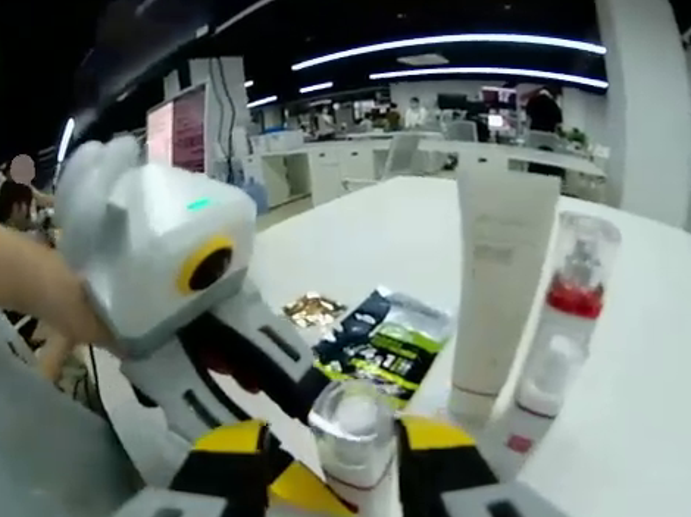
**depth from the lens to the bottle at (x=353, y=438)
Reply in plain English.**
Estimated at 9.3 cm.

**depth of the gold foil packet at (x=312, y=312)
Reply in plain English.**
It's roughly 37.5 cm from the lens.

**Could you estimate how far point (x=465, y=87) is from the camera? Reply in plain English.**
Looks like 480.1 cm.

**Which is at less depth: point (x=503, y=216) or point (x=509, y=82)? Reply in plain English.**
Closer: point (x=503, y=216)

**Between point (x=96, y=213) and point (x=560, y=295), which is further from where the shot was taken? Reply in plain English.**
Point (x=560, y=295) sits farther back.

